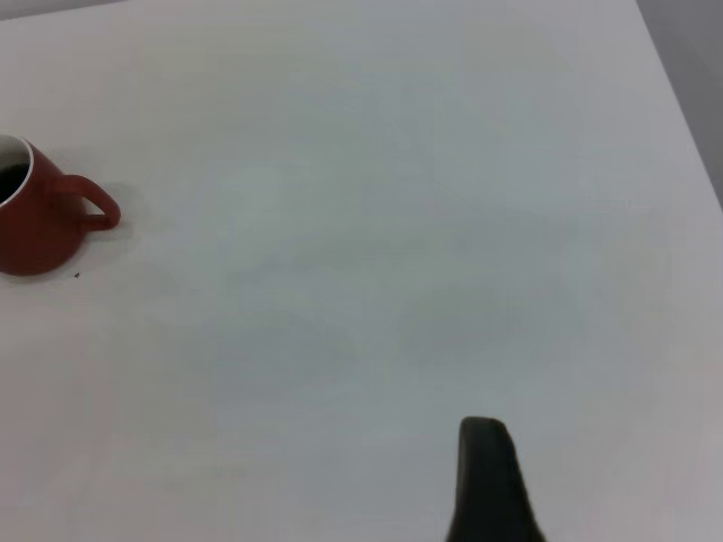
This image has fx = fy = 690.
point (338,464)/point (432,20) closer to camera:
point (338,464)
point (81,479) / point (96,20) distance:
0.458 meters
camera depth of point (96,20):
0.696 meters
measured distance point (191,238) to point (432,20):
0.310 meters
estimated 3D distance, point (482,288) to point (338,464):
0.169 meters
